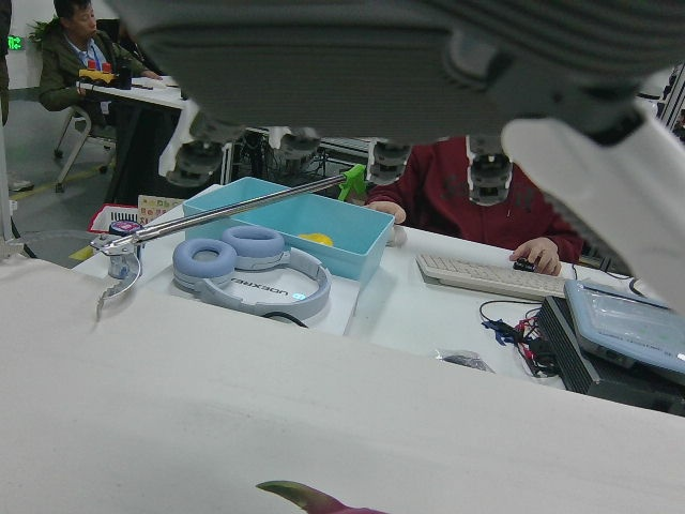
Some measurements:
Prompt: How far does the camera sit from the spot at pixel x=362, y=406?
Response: 46.6cm.

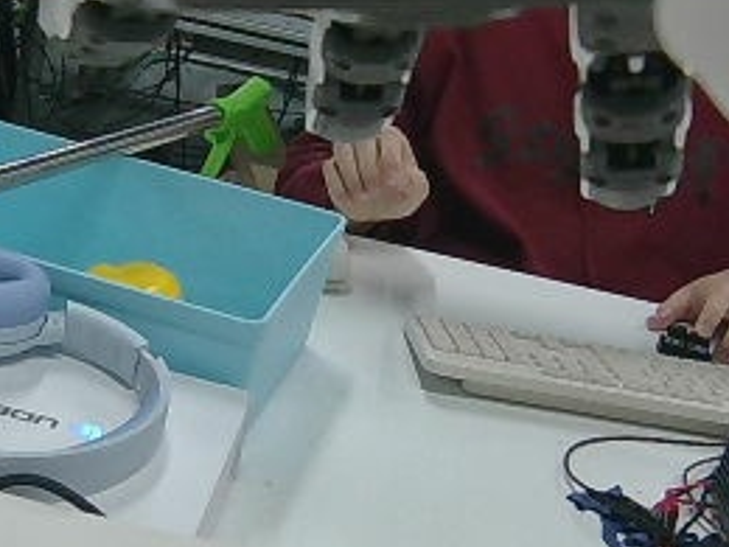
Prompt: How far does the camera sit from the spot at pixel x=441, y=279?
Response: 117.6cm.

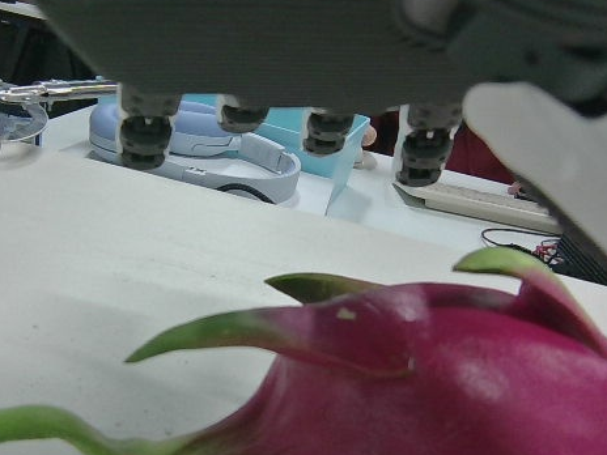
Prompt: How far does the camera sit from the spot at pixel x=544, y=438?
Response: 14.0cm.

